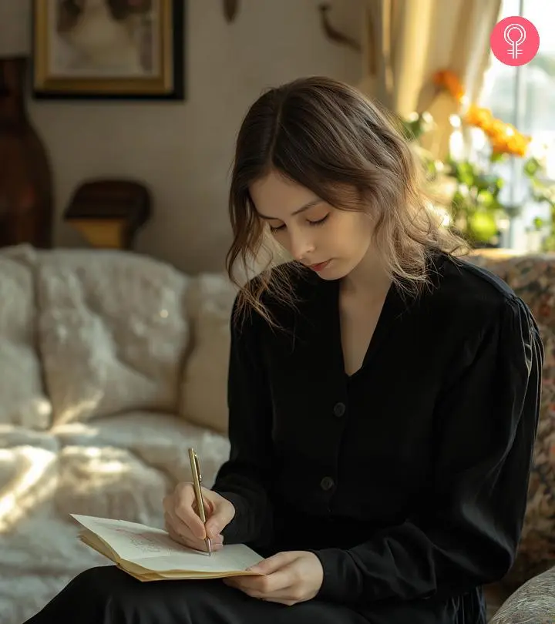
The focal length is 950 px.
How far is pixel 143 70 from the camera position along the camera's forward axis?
10.6ft

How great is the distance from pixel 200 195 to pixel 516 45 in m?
1.16

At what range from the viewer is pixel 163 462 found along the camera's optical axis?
2.30m

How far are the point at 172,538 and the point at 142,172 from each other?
7.25 ft

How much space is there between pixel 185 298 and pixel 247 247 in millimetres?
1384

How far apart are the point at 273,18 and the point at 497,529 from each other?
227 centimetres

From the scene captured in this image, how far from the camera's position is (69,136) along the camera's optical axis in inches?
132

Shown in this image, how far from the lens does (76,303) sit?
2.74 metres

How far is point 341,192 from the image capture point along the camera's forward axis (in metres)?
1.27

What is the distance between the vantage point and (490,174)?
9.12ft

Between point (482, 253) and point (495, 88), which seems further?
point (495, 88)

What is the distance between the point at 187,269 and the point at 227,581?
2.22m

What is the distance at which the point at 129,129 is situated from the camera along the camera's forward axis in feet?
10.8

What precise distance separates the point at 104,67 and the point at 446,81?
1196 millimetres

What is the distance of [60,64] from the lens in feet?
10.7

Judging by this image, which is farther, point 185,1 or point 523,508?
point 185,1

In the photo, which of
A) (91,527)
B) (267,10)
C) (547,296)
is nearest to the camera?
(91,527)

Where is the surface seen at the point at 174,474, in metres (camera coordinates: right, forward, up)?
(-0.24, 2.26, -0.39)

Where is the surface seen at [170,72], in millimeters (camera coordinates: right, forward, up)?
(-360, 3201, 809)

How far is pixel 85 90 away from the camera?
10.7 ft

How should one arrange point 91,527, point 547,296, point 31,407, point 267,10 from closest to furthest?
1. point 91,527
2. point 547,296
3. point 31,407
4. point 267,10

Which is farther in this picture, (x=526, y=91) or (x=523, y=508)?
(x=526, y=91)

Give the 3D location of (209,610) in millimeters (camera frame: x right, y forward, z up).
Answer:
(-83, 1150, -362)
